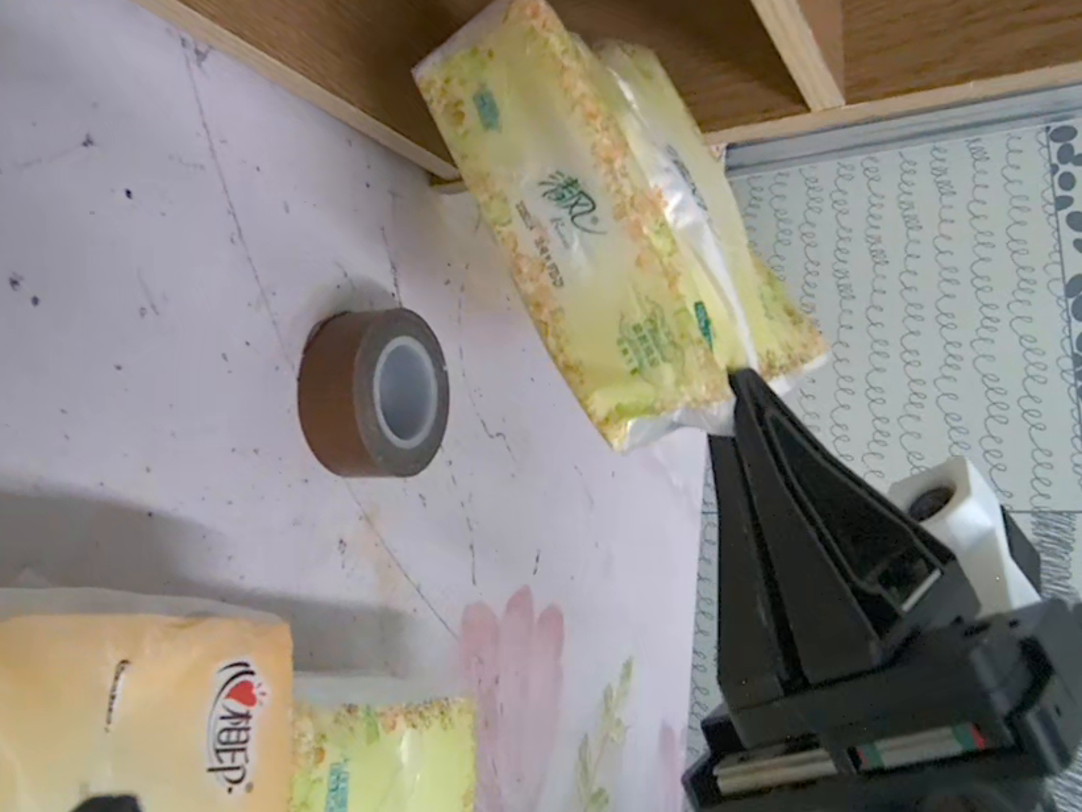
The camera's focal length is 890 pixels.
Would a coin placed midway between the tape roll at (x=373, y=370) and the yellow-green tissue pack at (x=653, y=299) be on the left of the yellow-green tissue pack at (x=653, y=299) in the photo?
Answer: yes
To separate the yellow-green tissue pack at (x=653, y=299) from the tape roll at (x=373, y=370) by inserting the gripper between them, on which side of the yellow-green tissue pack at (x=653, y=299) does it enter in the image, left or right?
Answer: left
